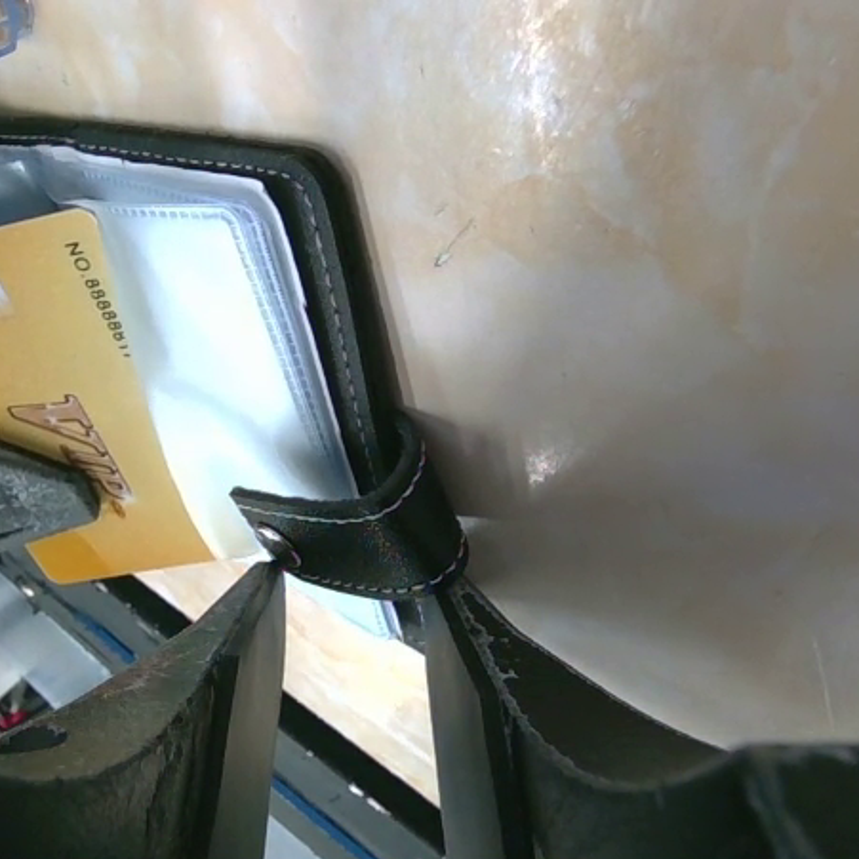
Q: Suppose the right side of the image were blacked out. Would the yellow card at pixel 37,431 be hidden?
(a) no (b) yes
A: a
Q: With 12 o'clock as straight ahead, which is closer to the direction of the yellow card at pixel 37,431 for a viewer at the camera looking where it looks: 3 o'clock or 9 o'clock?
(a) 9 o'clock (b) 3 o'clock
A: a
